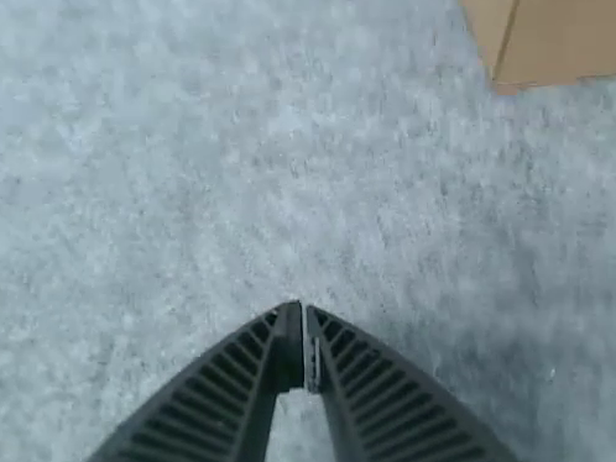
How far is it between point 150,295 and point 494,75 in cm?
16.1

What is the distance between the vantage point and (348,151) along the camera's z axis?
0.225m

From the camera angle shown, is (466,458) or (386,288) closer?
(466,458)

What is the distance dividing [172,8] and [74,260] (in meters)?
0.137

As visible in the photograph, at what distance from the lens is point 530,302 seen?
188 mm

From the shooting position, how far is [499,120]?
0.743ft

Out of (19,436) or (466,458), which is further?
(19,436)

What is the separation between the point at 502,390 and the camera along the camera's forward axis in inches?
6.89

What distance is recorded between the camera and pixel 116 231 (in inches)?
8.49

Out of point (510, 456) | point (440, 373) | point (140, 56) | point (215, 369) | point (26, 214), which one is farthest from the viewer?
point (140, 56)

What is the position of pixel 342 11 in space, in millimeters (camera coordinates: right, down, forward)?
(16, -105, 266)

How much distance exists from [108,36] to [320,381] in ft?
0.717

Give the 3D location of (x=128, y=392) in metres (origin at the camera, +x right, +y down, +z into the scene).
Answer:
(-0.058, 0.052, 0.186)

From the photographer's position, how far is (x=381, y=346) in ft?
0.363

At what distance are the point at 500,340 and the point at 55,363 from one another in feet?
0.488

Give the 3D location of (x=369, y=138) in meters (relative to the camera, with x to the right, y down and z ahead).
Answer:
(0.025, -0.038, 0.228)

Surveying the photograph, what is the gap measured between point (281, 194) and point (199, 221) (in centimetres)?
3.3

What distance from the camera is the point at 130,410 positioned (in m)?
0.183

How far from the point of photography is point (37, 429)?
0.183m

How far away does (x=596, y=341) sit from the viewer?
0.180m

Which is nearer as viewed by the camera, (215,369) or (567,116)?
(215,369)

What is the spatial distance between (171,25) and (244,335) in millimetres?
200

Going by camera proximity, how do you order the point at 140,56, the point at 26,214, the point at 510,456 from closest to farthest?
the point at 510,456
the point at 26,214
the point at 140,56
